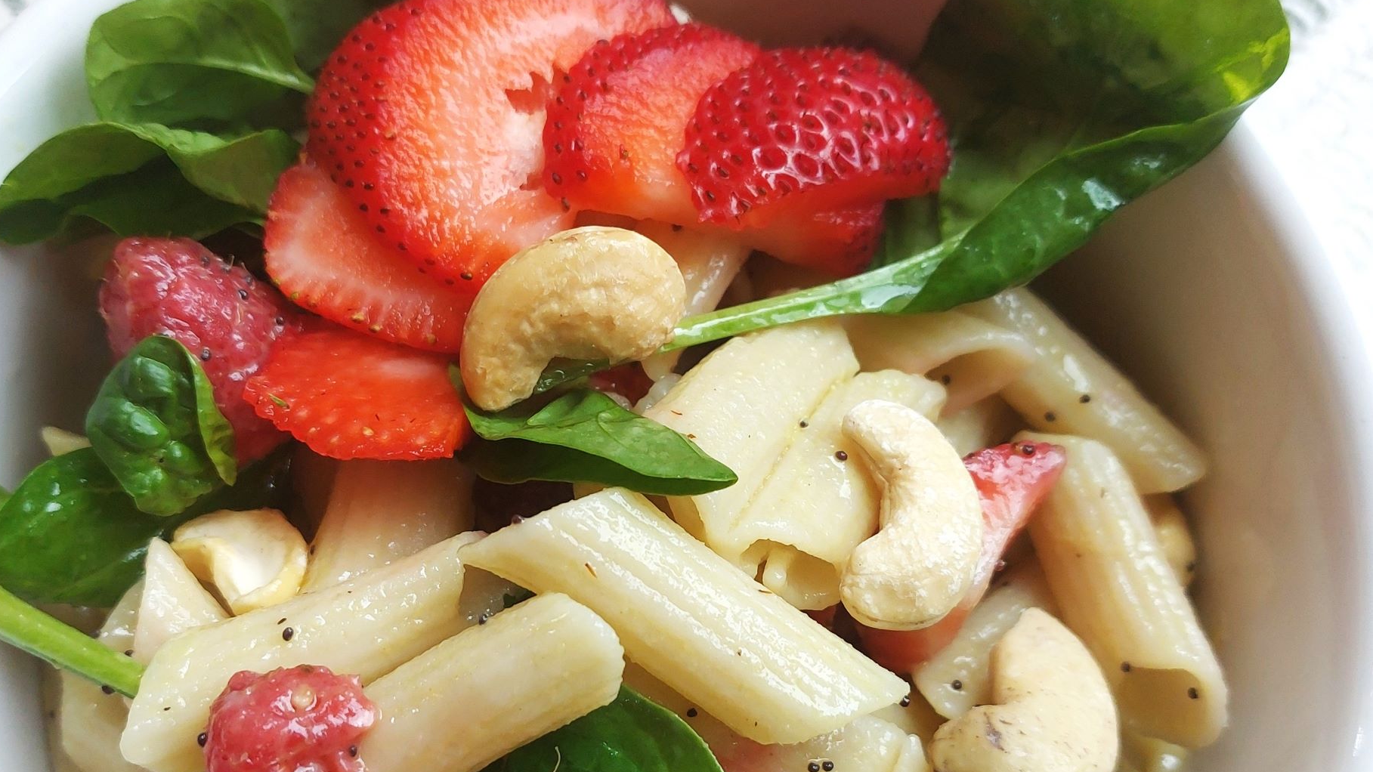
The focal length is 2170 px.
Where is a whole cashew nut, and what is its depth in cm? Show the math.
Location: (911, 521)
Edge pixels: (903, 404), (915, 627)
Span in pixels = sqrt((915 - 903)^2 + (627 - 404)^2) = 223 px
True span ≈ 2.3 cm
Distance from the camera = focal length * true span / span in pixels = 2170 * 2.3 / 223 = 22.4 cm
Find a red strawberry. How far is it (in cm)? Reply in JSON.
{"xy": [466, 104], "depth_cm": 24.1}
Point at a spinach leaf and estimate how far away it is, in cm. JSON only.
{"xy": [1060, 101], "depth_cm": 25.0}
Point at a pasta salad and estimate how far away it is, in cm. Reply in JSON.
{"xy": [614, 564], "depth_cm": 22.3}
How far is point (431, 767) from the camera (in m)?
0.22
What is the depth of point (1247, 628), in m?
0.25
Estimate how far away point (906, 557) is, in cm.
22.5
